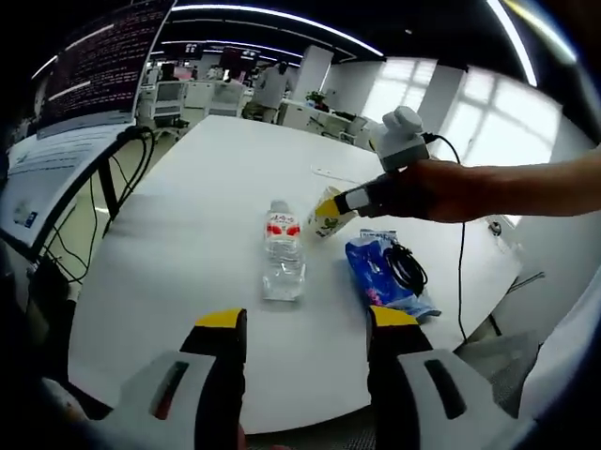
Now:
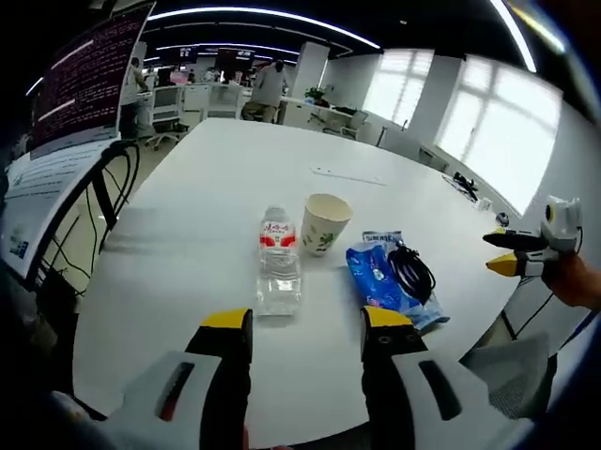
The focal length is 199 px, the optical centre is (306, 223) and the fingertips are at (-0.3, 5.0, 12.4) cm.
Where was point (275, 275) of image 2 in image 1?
[282, 260]
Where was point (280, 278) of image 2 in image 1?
[286, 264]
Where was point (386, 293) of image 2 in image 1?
[382, 285]
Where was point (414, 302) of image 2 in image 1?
[408, 293]
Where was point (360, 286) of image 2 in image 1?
[358, 277]
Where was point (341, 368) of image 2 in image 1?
[340, 353]
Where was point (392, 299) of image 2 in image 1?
[387, 290]
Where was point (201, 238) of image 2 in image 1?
[206, 226]
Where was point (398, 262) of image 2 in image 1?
[393, 259]
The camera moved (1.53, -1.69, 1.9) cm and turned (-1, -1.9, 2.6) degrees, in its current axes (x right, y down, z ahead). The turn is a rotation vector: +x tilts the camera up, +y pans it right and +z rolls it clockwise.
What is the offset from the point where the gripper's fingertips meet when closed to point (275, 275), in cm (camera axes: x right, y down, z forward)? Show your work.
In image 1: (282, 260)
Lens distortion: small
With the camera's turn undone = (282, 260) rotated by (1, 1.9, -2.6) degrees = (290, 257)
Disparity in y = 257 - 275 = -18 px
Pixels from centre = 257 - 223 = 34 px
Depth = (focal length * move down - pixels from centre * move ahead) / disparity = (199 * (-1.69) - 34 * 1.9) / (-18) = (-336.31 - 64.6) / (-18) = -400.91 / (-18) = 22.3 cm
Right of the camera: about -3.7 cm
Down from the camera: about 6.1 cm
From the fingertips = (right, down, depth) - fingertips = (-3.7, 6.1, 22.3) - (-0.3, 5.0, 12.4) = (-3.4, 1.1, 9.9) cm
Between the fingers? no
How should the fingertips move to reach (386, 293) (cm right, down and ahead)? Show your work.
In image 1: (382, 285)
Lens distortion: too large to triangulate
Depth by eye: about 25.7 cm
Right of the camera: about 11.5 cm
Down from the camera: about 10.2 cm
From the fingertips = (right, down, depth) - fingertips = (11.5, 10.2, 25.7) - (-0.3, 5.0, 12.4) = (11.8, 5.2, 13.3) cm
Between the fingers? no
